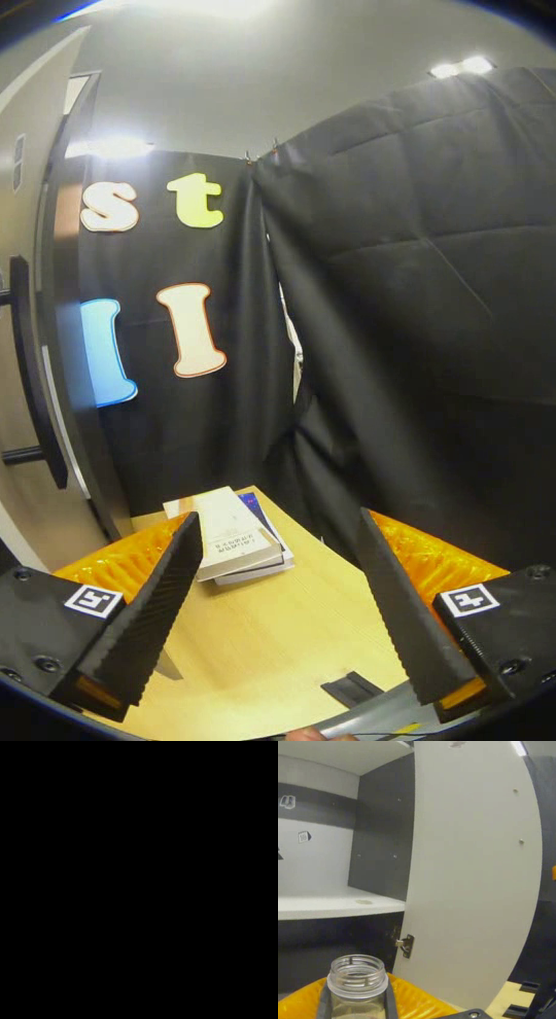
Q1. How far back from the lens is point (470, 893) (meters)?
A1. 0.340 meters.

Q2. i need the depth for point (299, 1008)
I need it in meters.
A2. 0.074 meters.

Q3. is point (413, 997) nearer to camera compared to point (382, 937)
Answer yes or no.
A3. Yes.

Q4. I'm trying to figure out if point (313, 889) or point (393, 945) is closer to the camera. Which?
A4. Point (393, 945).

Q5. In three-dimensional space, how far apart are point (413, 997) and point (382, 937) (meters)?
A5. 0.381 meters.

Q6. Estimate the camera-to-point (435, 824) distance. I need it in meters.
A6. 0.387 meters.

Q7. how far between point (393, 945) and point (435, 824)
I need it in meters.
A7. 0.321 meters.

